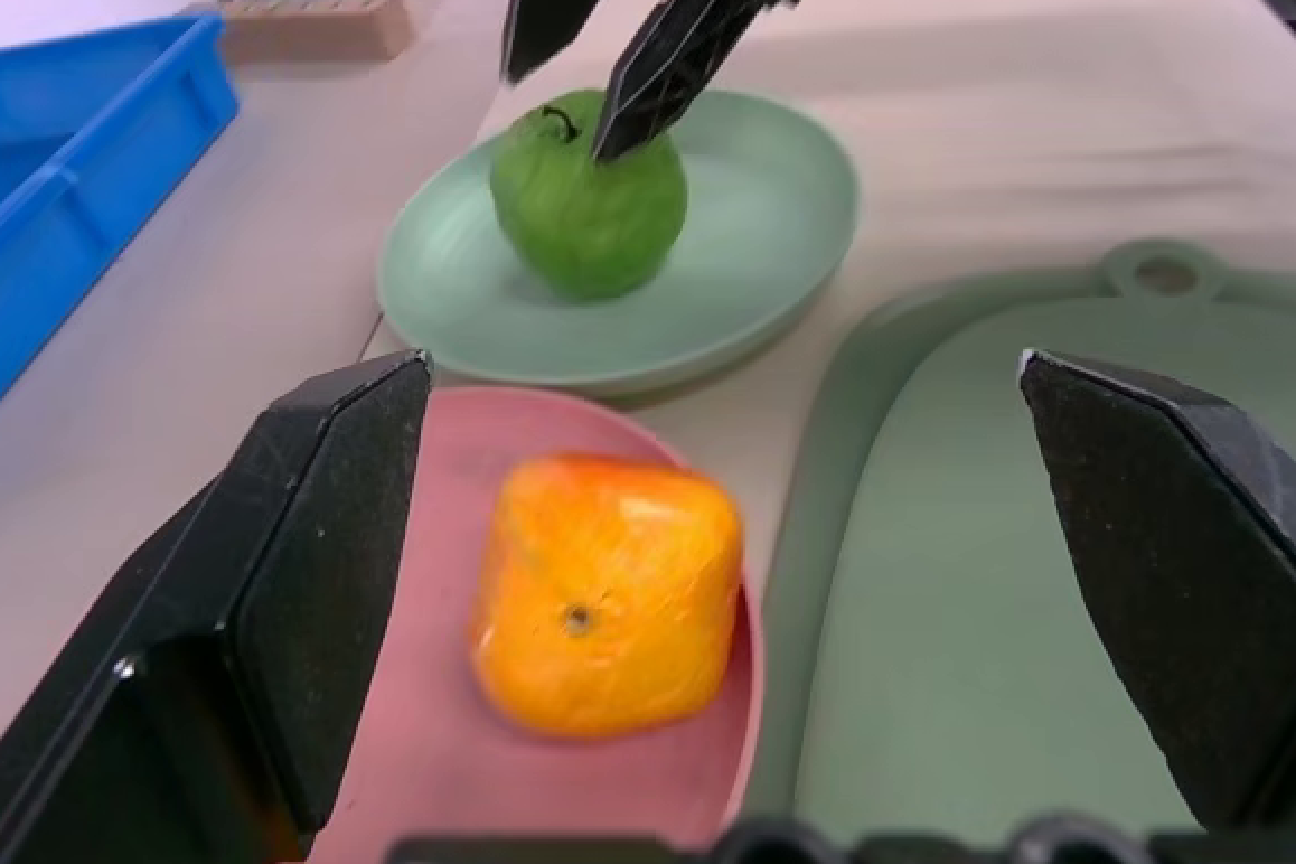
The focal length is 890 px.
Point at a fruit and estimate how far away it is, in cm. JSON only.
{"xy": [600, 594], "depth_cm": 18.8}
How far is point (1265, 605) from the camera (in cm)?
6.4
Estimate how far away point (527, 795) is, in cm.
21.2
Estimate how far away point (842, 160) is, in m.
0.349
